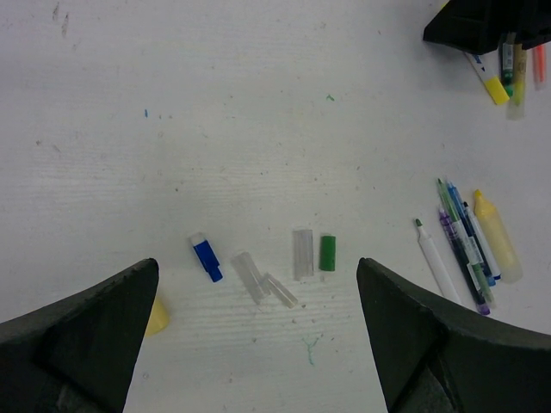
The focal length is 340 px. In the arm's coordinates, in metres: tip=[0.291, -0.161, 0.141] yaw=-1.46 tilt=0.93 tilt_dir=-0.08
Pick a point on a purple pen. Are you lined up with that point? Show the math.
Purple pen: pixel (446, 223)
Spot straight below the gripper: (228, 249)
Gap right in the picture ≈ 0.215 m
Gap up in the picture ≈ 0.023 m
Picture right, in the arm's axes = (cos(yaw), sin(yaw)) = (cos(-1.46), sin(-1.46)) = (0.111, -0.994)
Picture up, in the arm's axes = (-sin(yaw), cos(yaw)) = (0.994, 0.111)
Move = gap right × picture right + gap up × picture up = 0.215 × (0.111, -0.994) + 0.023 × (0.994, 0.111) = (0.047, -0.211) m
Target = tip + move = (0.291, -0.161) + (0.047, -0.211) = (0.338, -0.372) m
Distance to move = √(0.047² + (-0.211)²) = 0.216 m
Lined up (within 0.02 m)? 0.216 ≥ 0.02, so no
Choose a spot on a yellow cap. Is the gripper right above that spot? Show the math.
Yellow cap: pixel (494, 86)
Spot straight below the gripper: (228, 249)
Gap right in the picture ≈ 0.279 m
Gap up in the picture ≈ 0.170 m
Picture right, in the arm's axes = (cos(yaw), sin(yaw)) = (cos(-1.46), sin(-1.46)) = (0.111, -0.994)
Picture up, in the arm's axes = (-sin(yaw), cos(yaw)) = (0.994, 0.111)
Move = gap right × picture right + gap up × picture up = 0.279 × (0.111, -0.994) + 0.170 × (0.994, 0.111) = (0.200, -0.258) m
Target = tip + move = (0.291, -0.161) + (0.200, -0.258) = (0.491, -0.419) m
Distance to move = √(0.200² + (-0.258)²) = 0.326 m
Lined up (within 0.02 m)? 0.326 ≥ 0.02, so no
